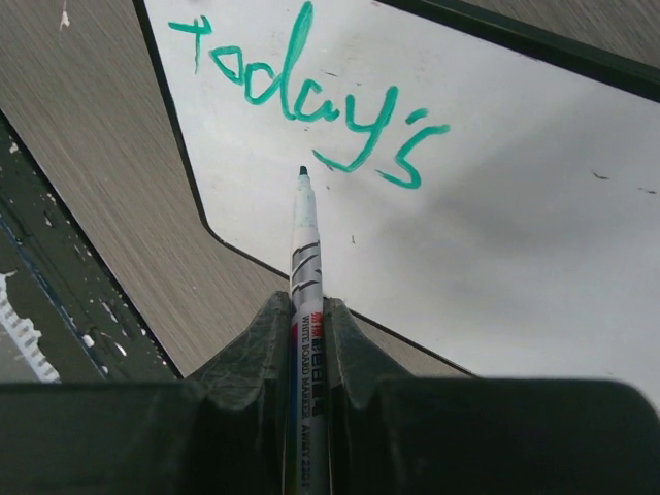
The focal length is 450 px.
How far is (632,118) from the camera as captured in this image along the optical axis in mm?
118

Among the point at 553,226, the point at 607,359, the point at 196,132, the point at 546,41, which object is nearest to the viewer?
the point at 546,41

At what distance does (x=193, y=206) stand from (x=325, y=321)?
249mm

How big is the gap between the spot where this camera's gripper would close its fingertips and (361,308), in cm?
14.3

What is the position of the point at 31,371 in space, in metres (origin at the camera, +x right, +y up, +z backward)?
(-0.279, -0.116, -0.403)

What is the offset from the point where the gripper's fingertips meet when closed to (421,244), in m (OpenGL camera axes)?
(0.048, 0.021, -0.054)

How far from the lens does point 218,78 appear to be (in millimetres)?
182

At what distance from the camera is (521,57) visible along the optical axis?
0.396 ft

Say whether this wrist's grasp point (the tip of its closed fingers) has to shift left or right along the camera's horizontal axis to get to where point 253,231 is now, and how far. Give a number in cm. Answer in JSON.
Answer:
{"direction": "left", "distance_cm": 4.1}

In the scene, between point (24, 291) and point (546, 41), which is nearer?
point (546, 41)

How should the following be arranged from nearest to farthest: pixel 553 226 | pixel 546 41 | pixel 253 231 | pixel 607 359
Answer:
1. pixel 546 41
2. pixel 553 226
3. pixel 607 359
4. pixel 253 231

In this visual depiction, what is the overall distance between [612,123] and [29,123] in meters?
0.420

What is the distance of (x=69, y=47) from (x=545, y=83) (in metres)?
0.371

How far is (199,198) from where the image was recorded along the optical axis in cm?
28.0

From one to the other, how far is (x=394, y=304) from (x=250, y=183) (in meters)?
0.108

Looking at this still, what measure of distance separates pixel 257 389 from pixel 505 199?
0.120 metres

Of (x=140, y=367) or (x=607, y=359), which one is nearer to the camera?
(x=607, y=359)

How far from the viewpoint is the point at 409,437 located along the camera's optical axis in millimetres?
33

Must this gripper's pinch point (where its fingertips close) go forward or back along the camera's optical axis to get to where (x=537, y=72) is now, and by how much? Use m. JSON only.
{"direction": "back", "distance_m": 0.027}

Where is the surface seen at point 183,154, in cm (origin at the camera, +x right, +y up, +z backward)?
(-8.3, 5.3, -25.0)

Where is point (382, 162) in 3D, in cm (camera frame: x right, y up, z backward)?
(2.0, 3.3, -17.4)

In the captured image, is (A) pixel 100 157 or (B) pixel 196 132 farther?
(A) pixel 100 157

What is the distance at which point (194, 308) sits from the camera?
1.164 ft

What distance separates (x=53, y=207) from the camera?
37.5cm

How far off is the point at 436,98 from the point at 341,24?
37mm

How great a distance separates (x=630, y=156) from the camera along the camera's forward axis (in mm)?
126

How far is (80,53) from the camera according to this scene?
0.349 metres
